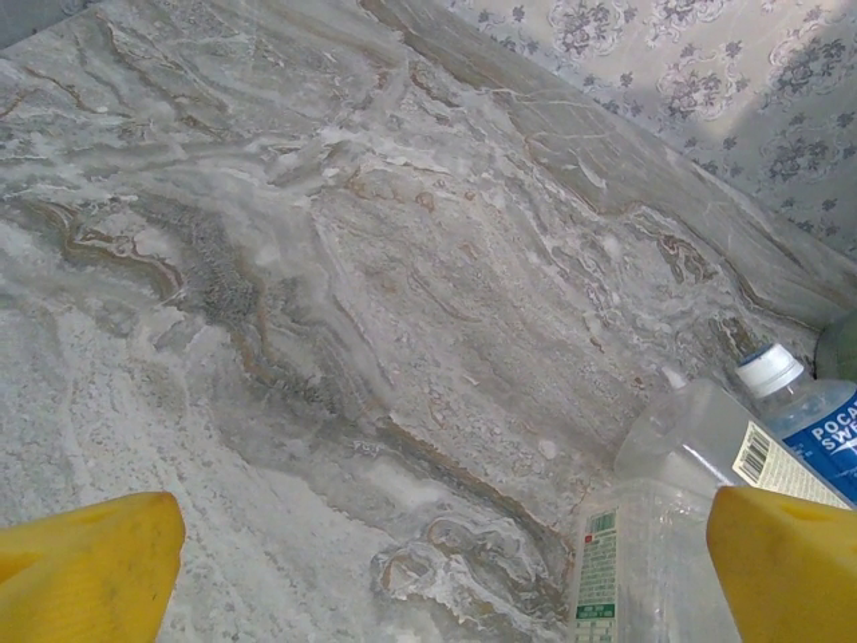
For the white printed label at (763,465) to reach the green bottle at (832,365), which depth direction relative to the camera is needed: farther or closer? farther
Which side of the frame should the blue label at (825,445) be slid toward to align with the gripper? left
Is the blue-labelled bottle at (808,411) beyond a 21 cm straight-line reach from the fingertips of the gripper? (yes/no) yes
